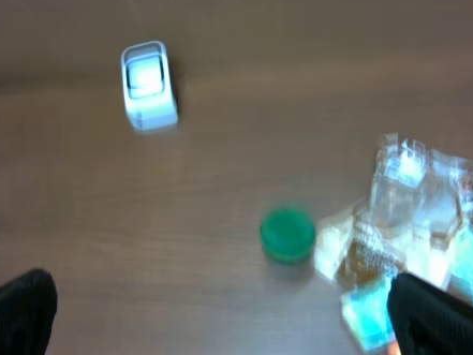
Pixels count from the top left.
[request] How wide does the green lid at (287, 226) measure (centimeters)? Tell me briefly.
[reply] Measured across, the green lid at (287, 226) comes to 6.1cm.
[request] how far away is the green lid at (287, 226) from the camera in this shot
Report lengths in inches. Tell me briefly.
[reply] The camera sees the green lid at (287, 226) at a depth of 16.1in.
